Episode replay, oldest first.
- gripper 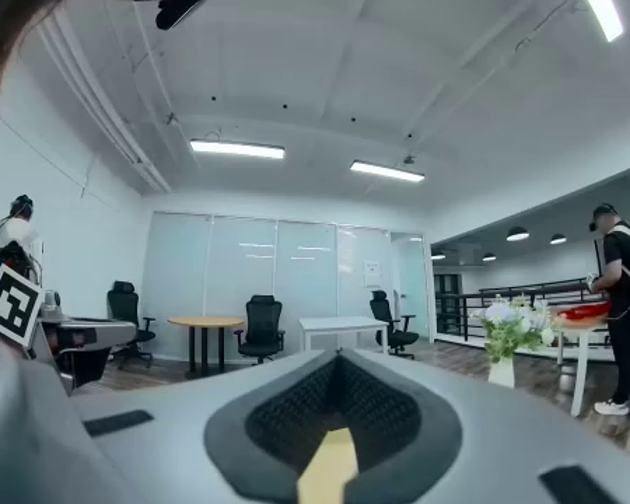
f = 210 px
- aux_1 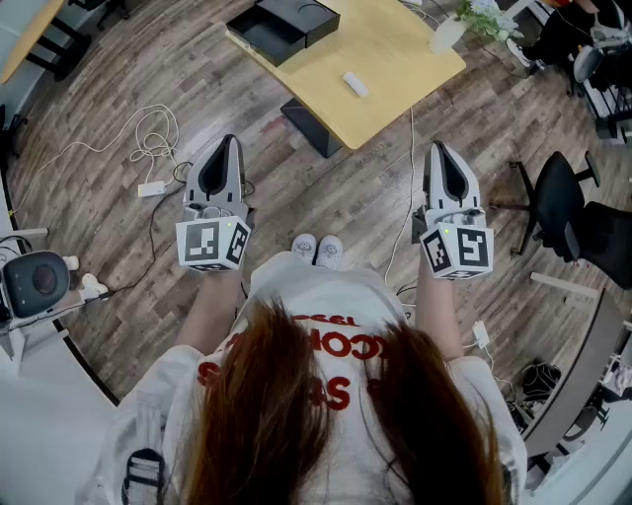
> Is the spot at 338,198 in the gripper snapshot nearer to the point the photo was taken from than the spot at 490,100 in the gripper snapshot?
no
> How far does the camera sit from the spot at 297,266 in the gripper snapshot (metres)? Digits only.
3.42
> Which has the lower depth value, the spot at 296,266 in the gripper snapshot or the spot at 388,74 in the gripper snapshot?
spot at 388,74 in the gripper snapshot
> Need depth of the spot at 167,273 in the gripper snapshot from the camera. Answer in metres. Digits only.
3.01
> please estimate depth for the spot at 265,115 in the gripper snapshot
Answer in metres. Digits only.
2.69
